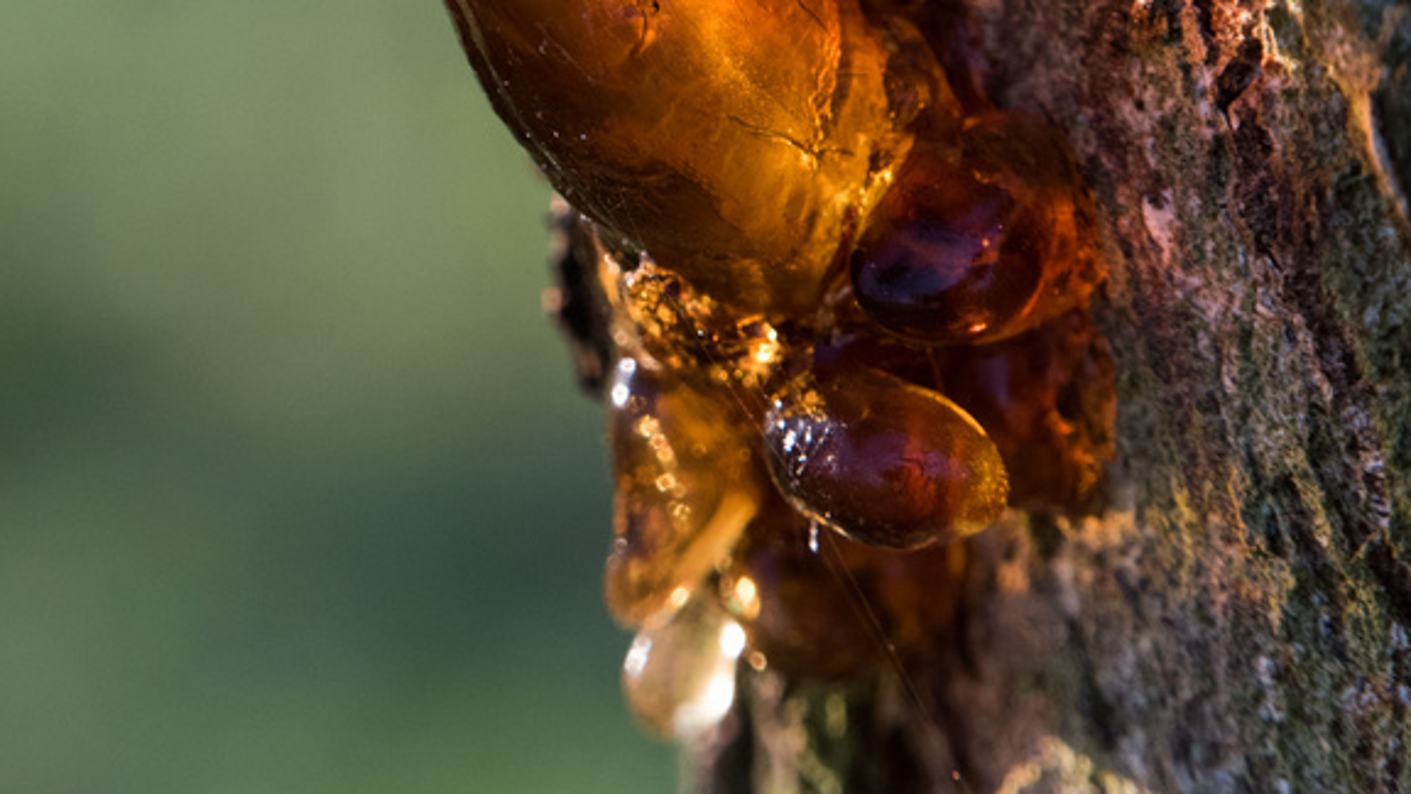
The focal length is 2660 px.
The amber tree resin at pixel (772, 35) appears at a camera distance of 10.2 centimetres.
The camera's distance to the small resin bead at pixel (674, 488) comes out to 11.7 centimetres.
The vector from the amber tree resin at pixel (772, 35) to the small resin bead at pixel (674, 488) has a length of 2.5 centimetres.
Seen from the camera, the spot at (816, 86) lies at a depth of 10.3 centimetres.
